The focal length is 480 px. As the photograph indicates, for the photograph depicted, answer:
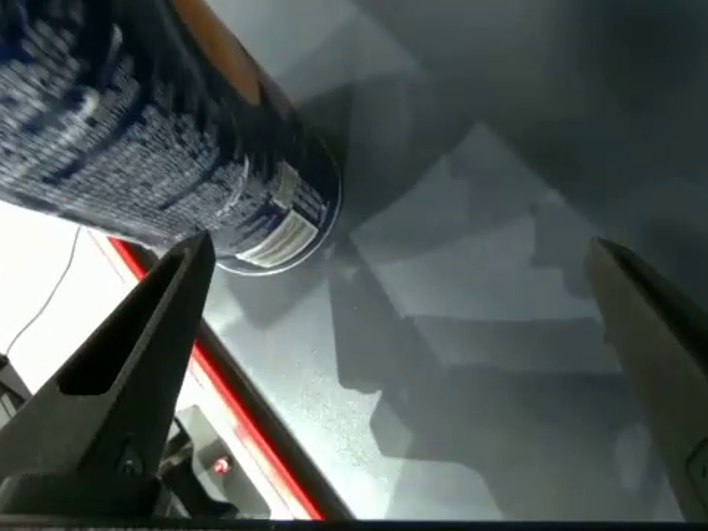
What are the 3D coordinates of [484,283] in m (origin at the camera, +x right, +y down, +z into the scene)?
(0.053, 0.008, 0.195)

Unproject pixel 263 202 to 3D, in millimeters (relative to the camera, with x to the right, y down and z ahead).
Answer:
(-28, -20, 151)

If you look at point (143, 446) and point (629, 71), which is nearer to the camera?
point (143, 446)

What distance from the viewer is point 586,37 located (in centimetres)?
20.7

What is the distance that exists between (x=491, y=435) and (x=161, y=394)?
5.28 inches

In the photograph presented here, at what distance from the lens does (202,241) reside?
12.1 centimetres

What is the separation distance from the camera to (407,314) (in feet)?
0.651

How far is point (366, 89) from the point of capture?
0.222 m

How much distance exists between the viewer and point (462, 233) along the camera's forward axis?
0.659 feet

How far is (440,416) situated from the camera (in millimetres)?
188

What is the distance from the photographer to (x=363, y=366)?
0.198 metres

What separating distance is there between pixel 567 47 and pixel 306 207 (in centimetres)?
13.7

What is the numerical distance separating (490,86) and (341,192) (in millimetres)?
81

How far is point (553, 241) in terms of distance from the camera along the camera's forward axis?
0.635ft

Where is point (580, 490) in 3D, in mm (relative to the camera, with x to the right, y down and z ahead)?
(84, 83, 174)

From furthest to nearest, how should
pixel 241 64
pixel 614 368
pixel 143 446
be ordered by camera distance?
pixel 614 368 → pixel 241 64 → pixel 143 446

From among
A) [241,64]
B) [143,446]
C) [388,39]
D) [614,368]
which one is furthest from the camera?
[388,39]

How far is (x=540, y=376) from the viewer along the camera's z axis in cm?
18.4

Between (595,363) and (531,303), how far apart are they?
0.033 m

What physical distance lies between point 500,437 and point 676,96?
15.8 centimetres

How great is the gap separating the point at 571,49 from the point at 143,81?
18.8cm

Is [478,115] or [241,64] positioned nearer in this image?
[241,64]

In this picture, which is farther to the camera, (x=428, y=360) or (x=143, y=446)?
(x=428, y=360)
